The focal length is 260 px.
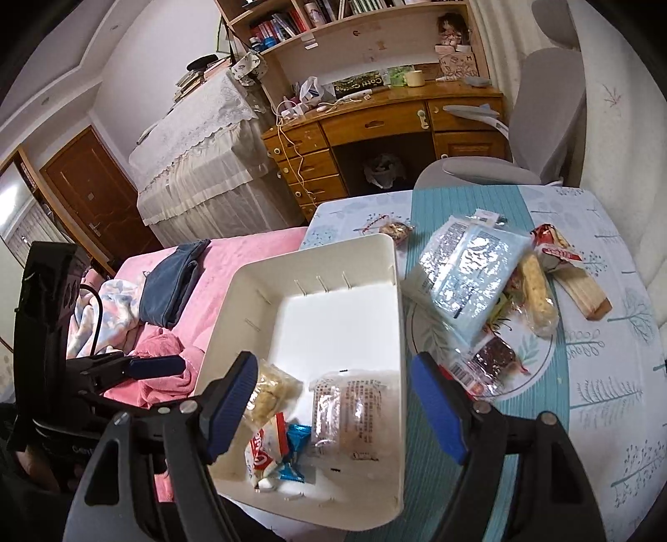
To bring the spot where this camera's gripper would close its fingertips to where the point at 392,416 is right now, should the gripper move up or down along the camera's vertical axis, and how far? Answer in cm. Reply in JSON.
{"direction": "down", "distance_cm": 9.3}

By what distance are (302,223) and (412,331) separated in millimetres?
1454

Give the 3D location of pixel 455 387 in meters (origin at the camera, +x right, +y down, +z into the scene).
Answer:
(0.046, 0.038, 0.084)

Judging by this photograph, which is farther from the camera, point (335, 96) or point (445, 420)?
point (335, 96)

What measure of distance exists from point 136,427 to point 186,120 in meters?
1.810

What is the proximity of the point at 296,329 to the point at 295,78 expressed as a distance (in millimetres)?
1656

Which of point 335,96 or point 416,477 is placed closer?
point 416,477

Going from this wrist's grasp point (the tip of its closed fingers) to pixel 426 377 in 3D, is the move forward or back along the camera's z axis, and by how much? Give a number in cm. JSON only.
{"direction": "back", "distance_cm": 3.3}

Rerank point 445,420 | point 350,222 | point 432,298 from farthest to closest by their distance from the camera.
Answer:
point 350,222 → point 432,298 → point 445,420

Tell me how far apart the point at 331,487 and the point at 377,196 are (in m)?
0.516

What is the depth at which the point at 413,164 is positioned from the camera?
1.475 metres

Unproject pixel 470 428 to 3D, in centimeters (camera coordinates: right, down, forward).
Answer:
(4.4, 4.5, 6.5)

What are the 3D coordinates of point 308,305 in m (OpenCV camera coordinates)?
(-0.041, 0.029, 0.397)

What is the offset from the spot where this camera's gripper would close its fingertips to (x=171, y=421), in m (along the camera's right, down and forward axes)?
(-0.055, 0.007, -0.067)

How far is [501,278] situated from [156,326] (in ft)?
3.299

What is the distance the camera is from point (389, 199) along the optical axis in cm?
49.3

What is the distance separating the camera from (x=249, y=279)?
391 mm

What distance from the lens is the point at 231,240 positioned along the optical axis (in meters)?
0.906

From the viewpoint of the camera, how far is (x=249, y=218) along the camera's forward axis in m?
1.512

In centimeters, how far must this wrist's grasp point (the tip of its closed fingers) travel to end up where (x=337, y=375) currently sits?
16.9

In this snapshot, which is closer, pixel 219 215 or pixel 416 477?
pixel 416 477

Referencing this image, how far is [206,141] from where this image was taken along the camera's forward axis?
1200 millimetres

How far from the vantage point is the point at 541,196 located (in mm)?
353

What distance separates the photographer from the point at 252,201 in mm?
1389

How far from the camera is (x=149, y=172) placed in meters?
1.531

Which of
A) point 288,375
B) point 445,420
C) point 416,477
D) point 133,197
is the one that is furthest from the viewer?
point 133,197

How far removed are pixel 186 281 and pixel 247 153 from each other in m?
0.815
